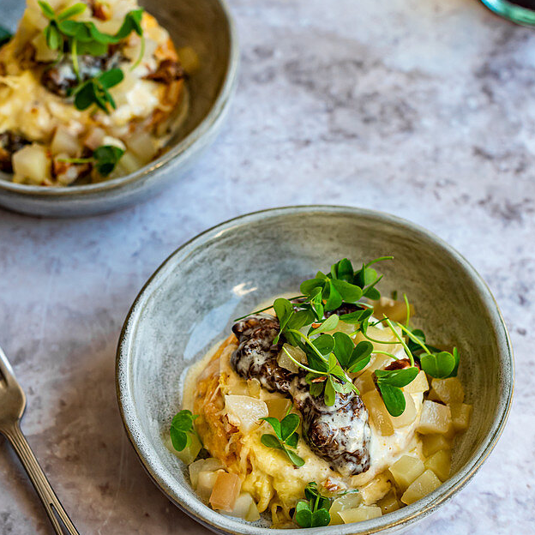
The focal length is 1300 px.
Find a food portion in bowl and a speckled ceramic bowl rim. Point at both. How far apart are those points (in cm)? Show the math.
Food portion in bowl: at (322, 408), depth ≈ 49.9 cm
Speckled ceramic bowl rim: at (339, 531), depth ≈ 46.9 cm
Gap in the image plane ≈ 4.2 cm
Depth gap = 49.9 - 46.9 = 3.0 cm
Total distance = √(gap in the image plane² + depth gap²) = √(4.2² + 3.0²) = 5.2 cm
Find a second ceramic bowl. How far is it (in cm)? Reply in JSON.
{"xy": [280, 268], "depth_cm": 58.9}
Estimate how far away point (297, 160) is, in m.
0.658
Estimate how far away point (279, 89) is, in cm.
69.0
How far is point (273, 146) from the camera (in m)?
0.665
